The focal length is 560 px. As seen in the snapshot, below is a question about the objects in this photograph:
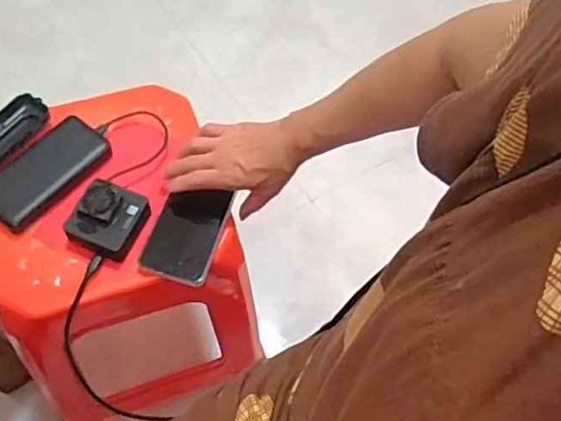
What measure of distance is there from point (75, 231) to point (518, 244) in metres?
0.496

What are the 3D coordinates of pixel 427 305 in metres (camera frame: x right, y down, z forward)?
(0.069, 0.046, 0.271)

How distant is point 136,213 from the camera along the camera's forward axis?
62.6cm

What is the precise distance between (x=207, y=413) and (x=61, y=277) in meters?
0.273

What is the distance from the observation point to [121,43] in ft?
4.711

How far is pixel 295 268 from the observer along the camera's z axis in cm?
118.0

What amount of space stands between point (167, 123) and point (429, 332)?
544mm

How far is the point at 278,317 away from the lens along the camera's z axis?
1.123 m

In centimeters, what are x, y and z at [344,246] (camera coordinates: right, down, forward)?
(13.3, 7.9, 120.3)

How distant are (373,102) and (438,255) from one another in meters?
0.291

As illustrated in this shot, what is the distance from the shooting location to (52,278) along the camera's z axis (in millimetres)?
619

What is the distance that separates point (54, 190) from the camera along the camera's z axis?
658 millimetres

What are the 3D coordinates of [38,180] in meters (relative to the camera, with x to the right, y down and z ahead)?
(-0.292, -0.036, 0.656)

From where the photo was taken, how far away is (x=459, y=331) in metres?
0.250

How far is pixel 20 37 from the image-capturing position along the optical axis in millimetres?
1357

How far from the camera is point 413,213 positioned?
122.6 cm
